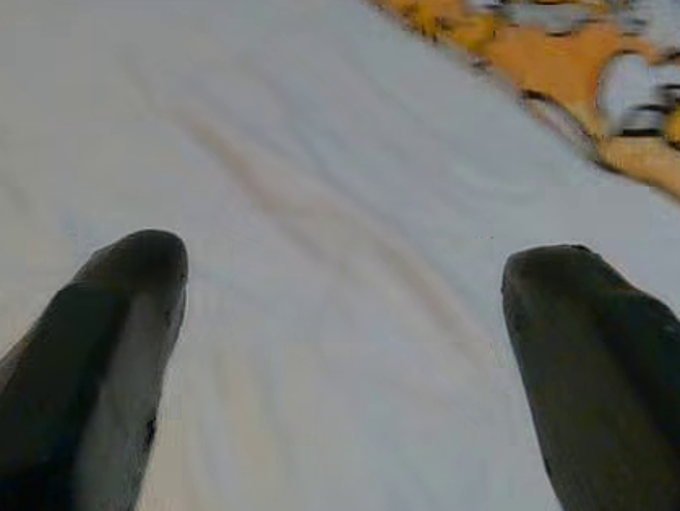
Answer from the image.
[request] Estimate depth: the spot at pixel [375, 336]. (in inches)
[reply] 12.3in
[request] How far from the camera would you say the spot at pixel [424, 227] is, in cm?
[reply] 38.3cm
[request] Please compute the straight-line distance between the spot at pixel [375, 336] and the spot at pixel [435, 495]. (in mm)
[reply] 80mm
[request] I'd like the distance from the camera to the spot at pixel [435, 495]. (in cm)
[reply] 25.3cm
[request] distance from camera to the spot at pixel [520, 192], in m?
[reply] 0.416m
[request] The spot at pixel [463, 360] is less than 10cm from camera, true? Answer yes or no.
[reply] no
